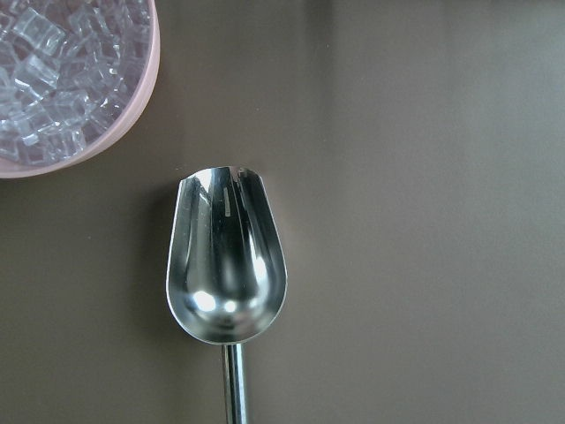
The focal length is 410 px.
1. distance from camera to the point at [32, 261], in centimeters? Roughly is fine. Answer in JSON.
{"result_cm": 37}
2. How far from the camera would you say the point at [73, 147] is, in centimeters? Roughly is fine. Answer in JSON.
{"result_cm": 29}
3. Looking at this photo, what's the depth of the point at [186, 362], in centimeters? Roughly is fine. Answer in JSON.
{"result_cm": 37}
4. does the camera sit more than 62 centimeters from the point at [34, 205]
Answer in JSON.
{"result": false}
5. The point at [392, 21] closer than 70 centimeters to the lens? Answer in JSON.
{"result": true}
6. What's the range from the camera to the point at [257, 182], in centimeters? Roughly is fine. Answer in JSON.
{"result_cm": 34}
